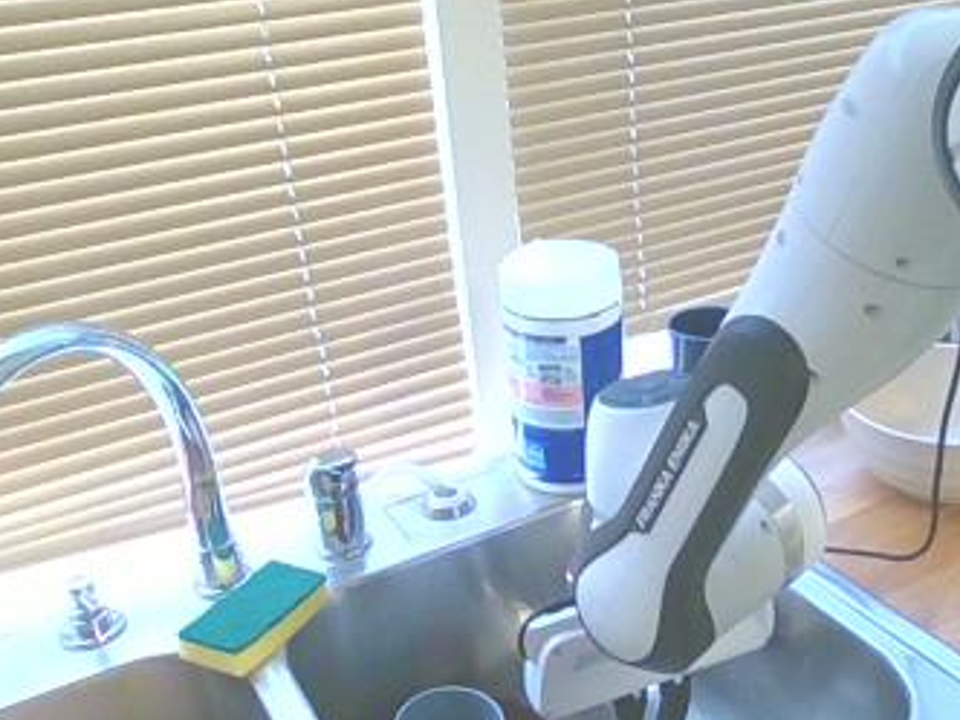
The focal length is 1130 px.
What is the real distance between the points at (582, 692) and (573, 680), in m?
0.01
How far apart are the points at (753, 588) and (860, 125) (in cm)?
30.3
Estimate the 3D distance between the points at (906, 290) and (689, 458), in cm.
14.7
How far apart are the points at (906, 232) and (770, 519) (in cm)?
24.5
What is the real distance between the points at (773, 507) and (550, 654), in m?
0.21
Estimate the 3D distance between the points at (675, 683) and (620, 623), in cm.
25.0
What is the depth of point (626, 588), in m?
0.66
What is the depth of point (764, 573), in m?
0.70
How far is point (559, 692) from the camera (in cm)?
83.5
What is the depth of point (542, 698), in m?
0.83
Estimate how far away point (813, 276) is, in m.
0.57
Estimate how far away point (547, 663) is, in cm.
82.0
